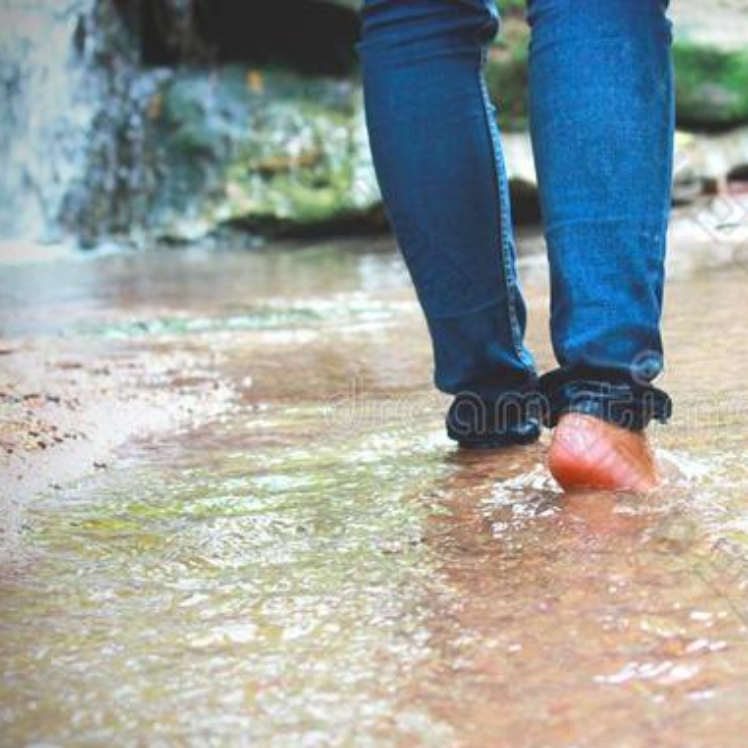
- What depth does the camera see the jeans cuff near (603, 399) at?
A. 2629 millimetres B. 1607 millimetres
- B
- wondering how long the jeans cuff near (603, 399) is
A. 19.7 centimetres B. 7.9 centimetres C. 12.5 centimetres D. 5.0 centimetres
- C
